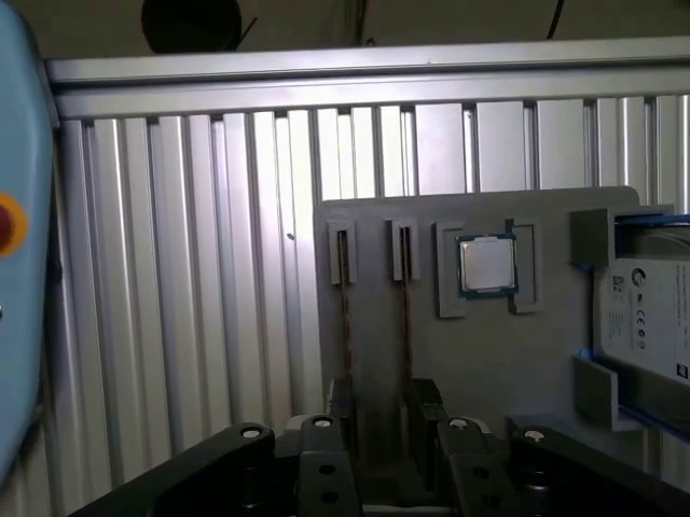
**What's the depth of point (378, 170) in this frame? Use mm. Reply in plain English.**
Somewhere near 270 mm.

**What's the depth of the grey tray at (485, 367) in this frame? Use mm. Reply in plain English.**
Looks like 270 mm.

**Estimate how far from the lens point (401, 237) is. Use mm. Reply in plain English.**
It's 250 mm away.

**Range to point (163, 362)? Use mm. Reply in plain English.**
Depth: 270 mm.

**Looking at this photo, what's the depth of point (38, 307)? Use mm. Reply in plain English.**
It's roughly 241 mm from the lens.

**Given 100 mm, is point (358, 186) nearer the camera than that? Write 1 for yes and 0 for no.**
0

**What is the Euclidean distance between point (29, 463) and the grey tray at (485, 367)? Use mm. Reply in plain English.**
Looks like 299 mm.

